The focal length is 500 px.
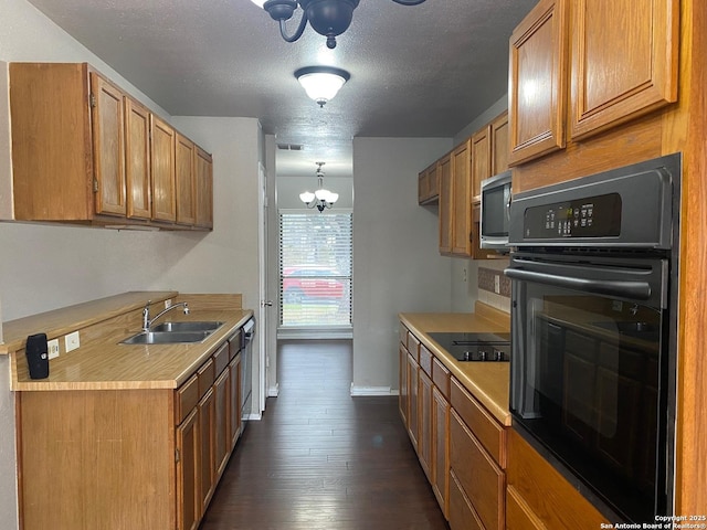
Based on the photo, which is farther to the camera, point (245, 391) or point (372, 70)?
point (245, 391)

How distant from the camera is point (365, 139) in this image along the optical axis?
16.1ft

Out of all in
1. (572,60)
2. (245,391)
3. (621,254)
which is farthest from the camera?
(245,391)

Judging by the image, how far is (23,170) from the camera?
2.09 metres

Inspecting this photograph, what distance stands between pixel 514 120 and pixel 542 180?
0.30 metres

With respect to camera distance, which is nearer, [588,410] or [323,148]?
[588,410]

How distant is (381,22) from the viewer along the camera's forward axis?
2.37m

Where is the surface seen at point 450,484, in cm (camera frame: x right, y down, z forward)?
(49, 111, 250)

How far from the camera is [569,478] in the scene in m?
1.26

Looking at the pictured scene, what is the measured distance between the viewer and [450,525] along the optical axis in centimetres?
251

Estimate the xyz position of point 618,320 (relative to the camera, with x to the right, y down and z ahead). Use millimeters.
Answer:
(547, 115, 1023)

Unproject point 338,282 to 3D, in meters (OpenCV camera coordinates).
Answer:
(-0.24, 0.28, 8.11)

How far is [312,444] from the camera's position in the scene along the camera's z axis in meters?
3.75

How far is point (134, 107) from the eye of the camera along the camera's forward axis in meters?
2.56

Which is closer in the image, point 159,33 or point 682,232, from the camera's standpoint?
point 682,232

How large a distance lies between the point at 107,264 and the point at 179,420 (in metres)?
1.57

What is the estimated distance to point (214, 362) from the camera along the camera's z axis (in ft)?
9.41

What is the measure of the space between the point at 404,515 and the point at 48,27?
10.2 feet

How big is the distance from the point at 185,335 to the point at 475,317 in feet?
7.39

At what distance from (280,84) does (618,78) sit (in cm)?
260

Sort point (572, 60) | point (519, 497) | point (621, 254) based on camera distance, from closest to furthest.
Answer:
point (621, 254) → point (572, 60) → point (519, 497)

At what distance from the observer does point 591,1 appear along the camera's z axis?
3.85ft

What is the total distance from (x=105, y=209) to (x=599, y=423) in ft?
6.81
